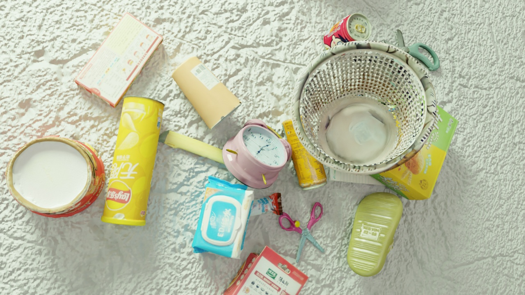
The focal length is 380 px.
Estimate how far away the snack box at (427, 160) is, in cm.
83.6
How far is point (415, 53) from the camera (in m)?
0.901
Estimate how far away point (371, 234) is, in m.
0.762
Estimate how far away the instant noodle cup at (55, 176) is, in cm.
57.9
